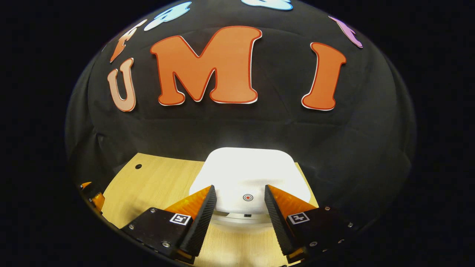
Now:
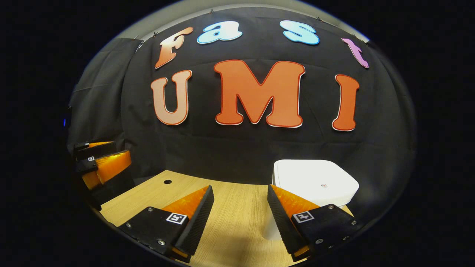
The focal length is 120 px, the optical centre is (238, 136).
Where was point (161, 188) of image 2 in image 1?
[134, 174]
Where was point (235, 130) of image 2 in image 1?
[180, 110]
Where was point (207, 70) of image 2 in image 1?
[146, 54]
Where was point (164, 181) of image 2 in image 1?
[135, 166]
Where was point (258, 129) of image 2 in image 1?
[204, 108]
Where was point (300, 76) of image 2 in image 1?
[253, 41]
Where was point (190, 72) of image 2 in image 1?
[131, 59]
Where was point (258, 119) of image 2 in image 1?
[200, 97]
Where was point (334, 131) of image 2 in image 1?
[305, 109]
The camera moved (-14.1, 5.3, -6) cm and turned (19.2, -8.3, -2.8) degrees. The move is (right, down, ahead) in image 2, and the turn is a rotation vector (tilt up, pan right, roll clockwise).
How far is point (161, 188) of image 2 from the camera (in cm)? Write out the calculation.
Same point in image 1: (134, 174)
Lens distortion: too large to triangulate
Estimated depth ~ 52.2 cm
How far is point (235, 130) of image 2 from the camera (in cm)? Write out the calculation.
Same point in image 1: (180, 110)
Lens distortion: too large to triangulate
Estimated depth ~ 50.9 cm
